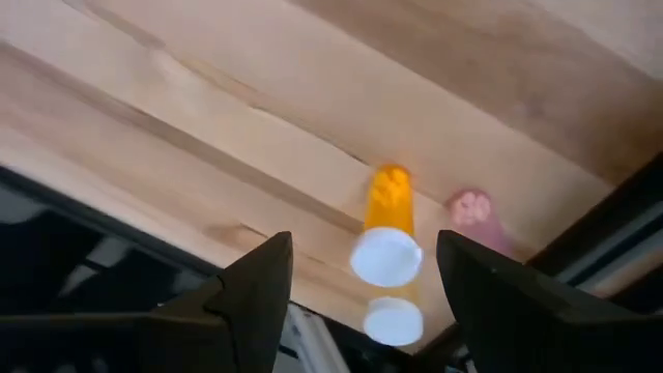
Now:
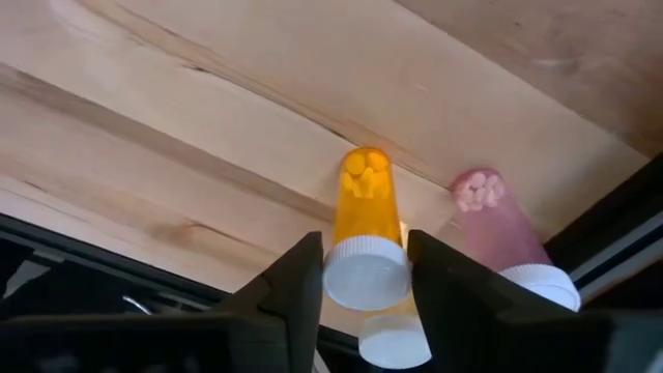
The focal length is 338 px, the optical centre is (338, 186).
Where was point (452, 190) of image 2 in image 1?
[447, 205]
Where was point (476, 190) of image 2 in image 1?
[466, 206]
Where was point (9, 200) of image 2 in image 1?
[105, 200]
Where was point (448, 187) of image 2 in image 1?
[443, 203]
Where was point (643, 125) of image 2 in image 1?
[602, 160]
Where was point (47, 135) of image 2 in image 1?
[142, 152]
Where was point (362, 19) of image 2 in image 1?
[378, 76]
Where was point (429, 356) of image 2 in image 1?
[420, 335]
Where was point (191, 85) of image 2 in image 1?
[251, 119]
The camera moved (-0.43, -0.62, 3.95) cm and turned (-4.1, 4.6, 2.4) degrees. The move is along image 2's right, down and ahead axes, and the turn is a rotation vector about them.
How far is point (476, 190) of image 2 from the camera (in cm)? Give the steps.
Same point in image 1: (466, 206)
Lens distortion: small
Corrected for the turn = (466, 206) rotated by (4.1, -4.6, -2.4) degrees = (436, 177)
Shift in x = 436 - 476 = -40 px
Pixels from centre = 436 - 338 = 98 px
Depth = (focal length × move right - pixels from centre × move ahead) / shift = (338 × (-0.43) - 98 × 3.95) / (-40) = (-145.34 - 387.1) / (-40) = -532.44 / (-40) = 13.3 cm
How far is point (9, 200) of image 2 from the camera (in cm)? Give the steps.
Same point in image 1: (105, 200)
Lens distortion: small
Corrected for the turn = (105, 200) rotated by (4.1, -4.6, -2.4) degrees = (63, 187)
Shift in x = 63 - 9 = 54 px
Pixels from centre = 63 - 338 = -275 px
Depth = (focal length × move right - pixels from centre × move ahead) / shift = (338 × (-0.43) - (-275) × 3.95) / 54 = (-145.34 - (-1086.25)) / 54 = 940.91 / 54 = 17.4 cm
